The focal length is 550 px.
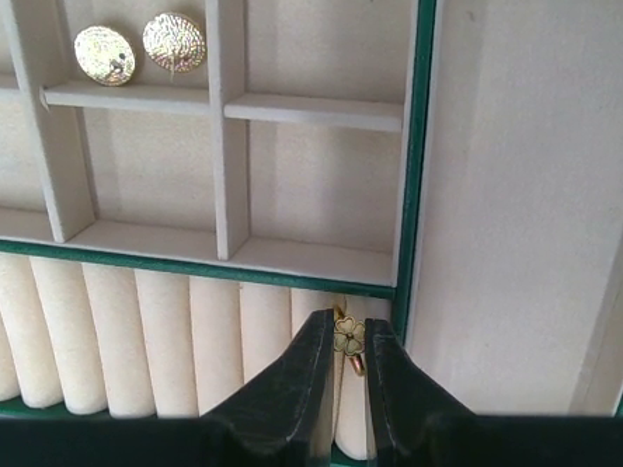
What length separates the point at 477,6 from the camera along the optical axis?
0.429 ft

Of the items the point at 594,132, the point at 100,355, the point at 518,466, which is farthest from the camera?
the point at 100,355

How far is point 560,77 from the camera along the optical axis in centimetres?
13.4

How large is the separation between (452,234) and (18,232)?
0.420ft

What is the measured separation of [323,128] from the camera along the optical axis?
152 mm

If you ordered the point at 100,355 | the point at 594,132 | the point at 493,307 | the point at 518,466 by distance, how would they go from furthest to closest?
the point at 100,355
the point at 493,307
the point at 594,132
the point at 518,466

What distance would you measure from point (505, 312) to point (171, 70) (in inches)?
4.64

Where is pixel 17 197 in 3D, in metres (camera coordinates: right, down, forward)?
(-0.092, -0.011, 0.182)

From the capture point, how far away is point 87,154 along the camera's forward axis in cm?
17.0

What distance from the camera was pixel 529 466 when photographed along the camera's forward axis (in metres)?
0.031

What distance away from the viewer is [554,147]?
14.1 centimetres

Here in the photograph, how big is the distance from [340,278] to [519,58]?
72 mm

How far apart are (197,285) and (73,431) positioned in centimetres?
13.0

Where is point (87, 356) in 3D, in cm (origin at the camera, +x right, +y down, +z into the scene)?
(-7.4, 4.1, 18.6)

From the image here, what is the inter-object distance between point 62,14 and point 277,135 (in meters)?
0.065

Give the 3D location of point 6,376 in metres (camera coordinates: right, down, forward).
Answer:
(-0.104, 0.049, 0.194)

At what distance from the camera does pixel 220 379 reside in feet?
0.571

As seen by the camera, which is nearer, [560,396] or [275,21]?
[275,21]

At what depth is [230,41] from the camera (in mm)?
142

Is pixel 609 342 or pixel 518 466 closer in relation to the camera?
pixel 518 466

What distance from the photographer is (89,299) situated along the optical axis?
176 millimetres

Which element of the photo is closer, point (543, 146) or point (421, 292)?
point (543, 146)

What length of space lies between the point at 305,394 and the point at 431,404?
0.021m
